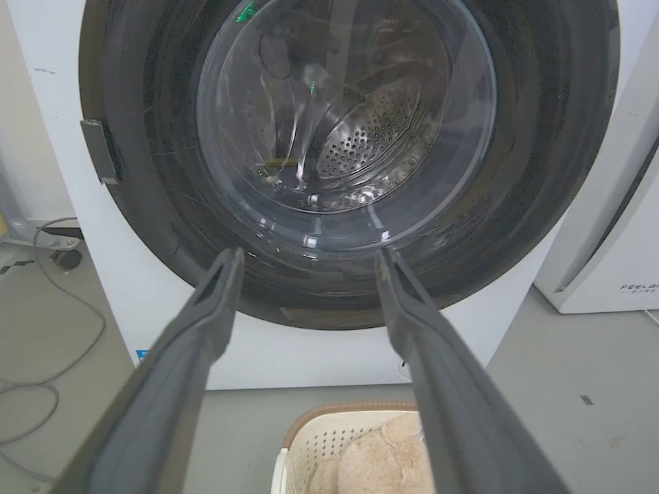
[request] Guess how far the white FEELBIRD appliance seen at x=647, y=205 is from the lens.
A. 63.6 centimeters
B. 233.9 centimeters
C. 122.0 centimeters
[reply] A
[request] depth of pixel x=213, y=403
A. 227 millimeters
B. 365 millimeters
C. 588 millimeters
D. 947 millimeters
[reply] C
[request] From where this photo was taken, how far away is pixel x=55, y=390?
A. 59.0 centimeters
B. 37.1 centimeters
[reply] A
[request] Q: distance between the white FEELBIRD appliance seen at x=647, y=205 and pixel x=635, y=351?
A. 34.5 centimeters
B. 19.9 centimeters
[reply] A
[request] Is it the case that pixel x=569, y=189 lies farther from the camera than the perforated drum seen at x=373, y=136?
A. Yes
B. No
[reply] B
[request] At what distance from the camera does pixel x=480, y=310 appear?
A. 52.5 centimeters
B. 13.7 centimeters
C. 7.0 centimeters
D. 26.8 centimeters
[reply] A
